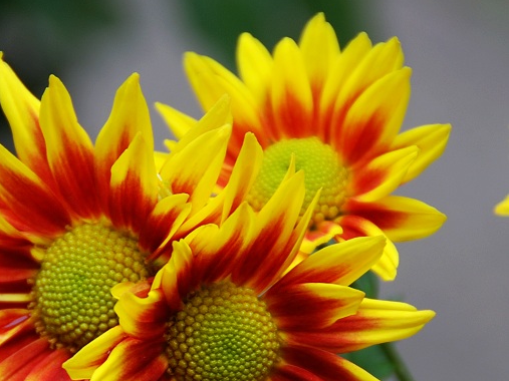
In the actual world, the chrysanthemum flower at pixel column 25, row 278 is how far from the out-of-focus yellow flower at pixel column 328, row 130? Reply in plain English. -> They're about 4.6 cm apart.
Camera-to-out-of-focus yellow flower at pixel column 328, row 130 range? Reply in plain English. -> Depth: 18.2 cm.
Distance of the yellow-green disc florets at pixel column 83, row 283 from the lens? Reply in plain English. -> Depth: 16.3 cm.
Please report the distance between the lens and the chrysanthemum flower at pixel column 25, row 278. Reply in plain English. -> The chrysanthemum flower at pixel column 25, row 278 sits about 17.1 cm away.
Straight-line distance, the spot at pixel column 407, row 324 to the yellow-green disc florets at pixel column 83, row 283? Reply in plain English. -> Approximately 3.9 cm.
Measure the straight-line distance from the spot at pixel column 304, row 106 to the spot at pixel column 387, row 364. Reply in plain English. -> About 3.7 cm apart.
